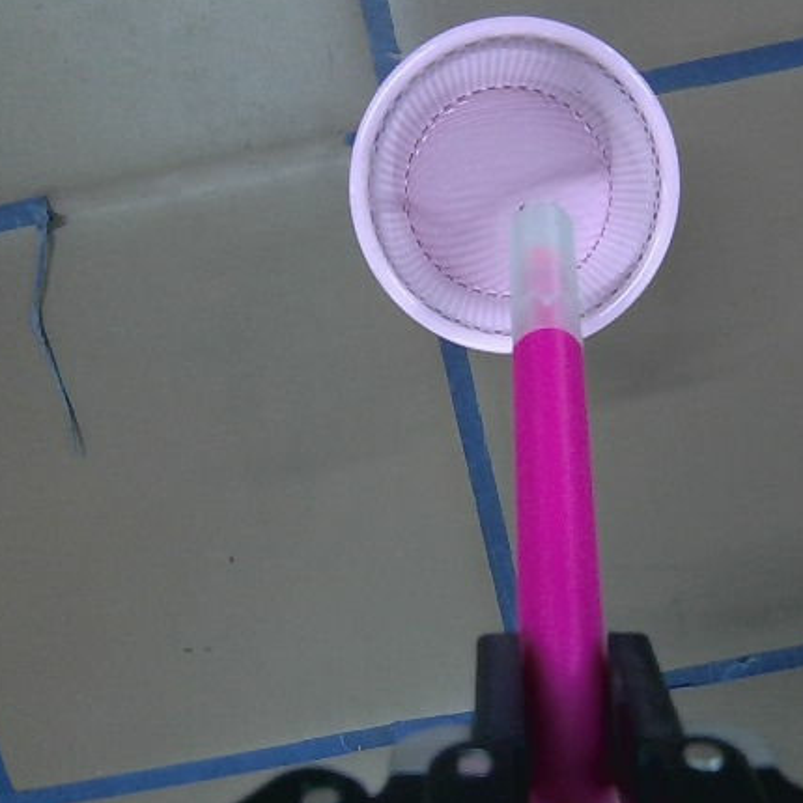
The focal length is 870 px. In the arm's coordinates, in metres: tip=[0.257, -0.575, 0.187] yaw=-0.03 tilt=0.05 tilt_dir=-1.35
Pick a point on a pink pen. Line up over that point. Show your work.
Pink pen: at (563, 637)
Where the gripper would land: (562, 689)
Offset right in the image ≈ 0.001 m
Offset up in the image ≈ 0.013 m
Image right, in the arm's axes = (cos(yaw), sin(yaw)) = (cos(-0.03), sin(-0.03)) = (1.000, -0.030)
Image up, in the arm's axes = (-sin(yaw), cos(yaw)) = (0.030, 1.000)
Move = offset right * image right + offset up * image up = 0.001 * (1.000, -0.030) + 0.013 * (0.030, 1.000) = (0.001, 0.013) m
Target = tip + move = (0.257, -0.575) + (0.001, 0.013) = (0.258, -0.562) m
Distance to move = sqrt(0.001^2 + 0.013^2) = 0.013 m
Lined up before the move (within 0.02 m)? 0.013 < 0.02, so yes
